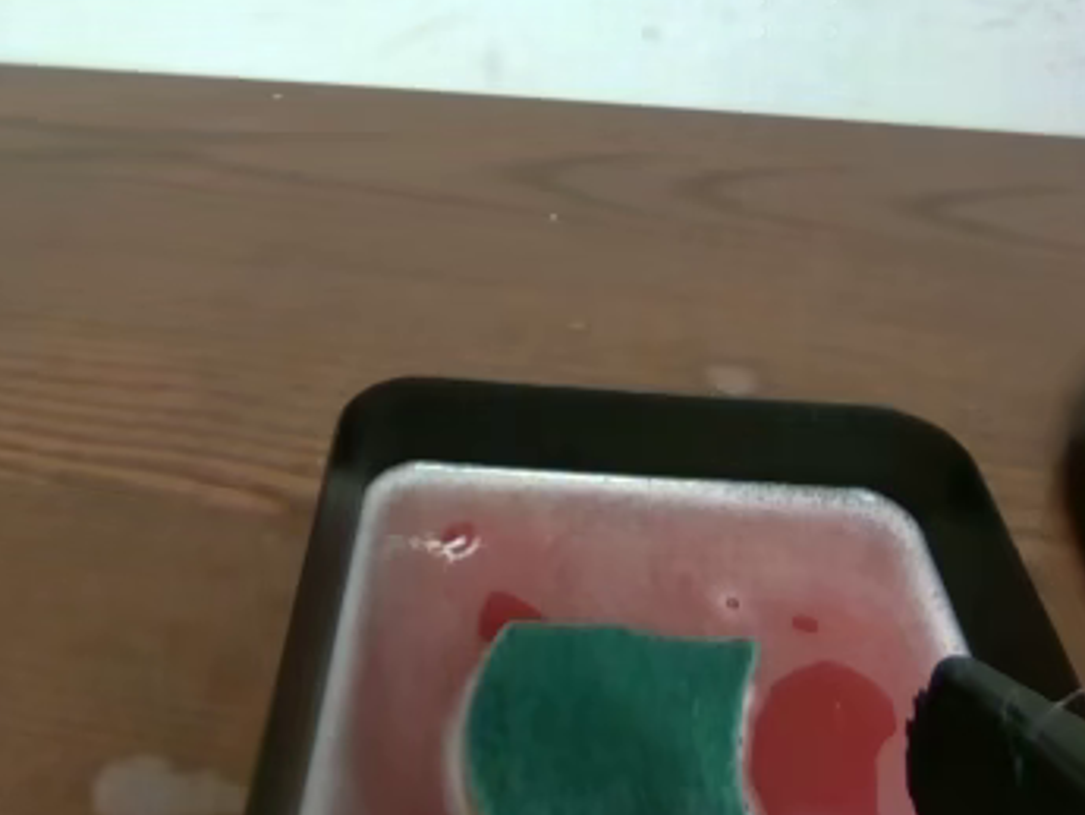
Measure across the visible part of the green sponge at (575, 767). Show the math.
True size ≈ 6.3 cm
Endpoints: (463, 767), (740, 767)
Apparent size = 740 − 463 = 277 px
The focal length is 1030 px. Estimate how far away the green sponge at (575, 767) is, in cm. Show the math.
Depth = focal length × true size ÷ apparent size = 1030 × 6.3 ÷ 277 = 23.4 cm
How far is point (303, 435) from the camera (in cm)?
36.0
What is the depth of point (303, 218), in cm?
48.6
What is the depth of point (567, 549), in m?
0.308
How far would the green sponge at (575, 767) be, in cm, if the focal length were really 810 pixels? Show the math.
Depth = focal length × true size ÷ apparent size = 810 × 6.3 ÷ 277 = 18.4 cm
